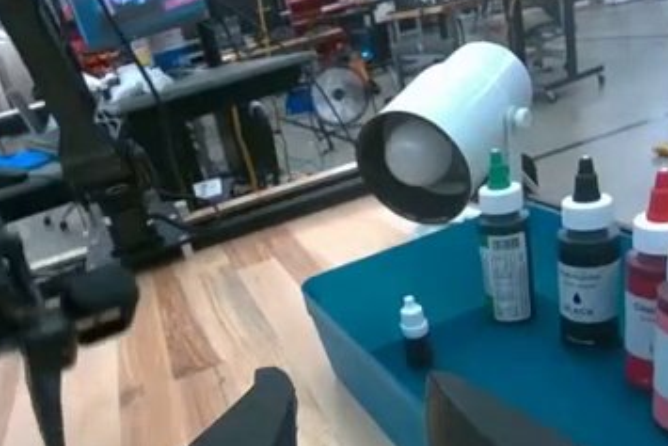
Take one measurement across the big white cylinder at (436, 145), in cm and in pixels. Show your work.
Physical span ~ 17.7 cm
Endpoints: (374, 195), (528, 74)
Apparent span = sqrt((528 - 374)**2 + (195 - 74)**2) = 196 px
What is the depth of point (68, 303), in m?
0.36
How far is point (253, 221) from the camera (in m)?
0.77
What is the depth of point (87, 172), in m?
0.67
